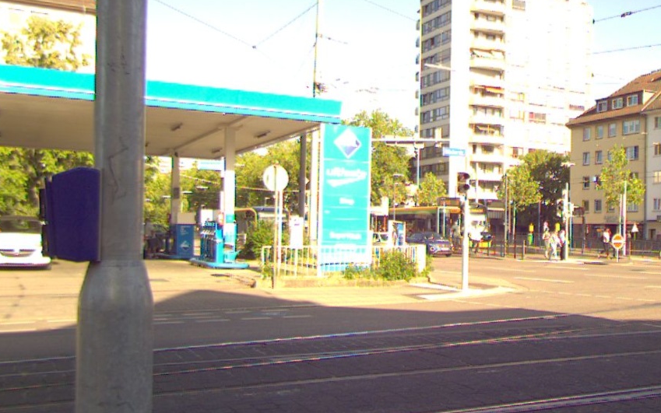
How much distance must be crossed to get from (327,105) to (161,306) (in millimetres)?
11331

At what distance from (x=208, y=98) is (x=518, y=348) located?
1639 centimetres

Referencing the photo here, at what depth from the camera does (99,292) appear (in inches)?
628

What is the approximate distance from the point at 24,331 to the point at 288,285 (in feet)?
25.0

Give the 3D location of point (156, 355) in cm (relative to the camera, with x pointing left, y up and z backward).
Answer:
(173, -147, -813)

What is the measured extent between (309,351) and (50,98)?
17541 mm

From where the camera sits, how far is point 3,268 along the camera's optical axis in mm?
20988

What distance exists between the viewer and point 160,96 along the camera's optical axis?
22629 mm

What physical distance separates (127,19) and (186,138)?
30.9 meters

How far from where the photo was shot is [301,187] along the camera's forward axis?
3434cm

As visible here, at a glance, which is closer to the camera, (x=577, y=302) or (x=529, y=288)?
(x=577, y=302)

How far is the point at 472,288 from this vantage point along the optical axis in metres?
17.9

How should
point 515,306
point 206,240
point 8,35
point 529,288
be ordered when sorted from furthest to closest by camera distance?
point 8,35 → point 206,240 → point 529,288 → point 515,306

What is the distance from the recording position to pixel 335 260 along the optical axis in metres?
19.7

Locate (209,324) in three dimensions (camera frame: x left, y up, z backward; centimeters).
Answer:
(165, -162, -1119)

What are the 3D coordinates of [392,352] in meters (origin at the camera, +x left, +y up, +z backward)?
(-0.67, -1.50, -8.11)

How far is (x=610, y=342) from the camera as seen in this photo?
873 cm

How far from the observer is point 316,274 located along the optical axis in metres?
18.7

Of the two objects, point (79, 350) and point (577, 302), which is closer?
point (79, 350)

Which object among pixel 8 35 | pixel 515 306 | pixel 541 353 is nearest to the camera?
pixel 541 353

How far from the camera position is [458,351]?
8.13 m

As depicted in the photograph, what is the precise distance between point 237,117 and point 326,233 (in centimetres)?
699

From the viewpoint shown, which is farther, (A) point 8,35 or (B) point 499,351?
(A) point 8,35
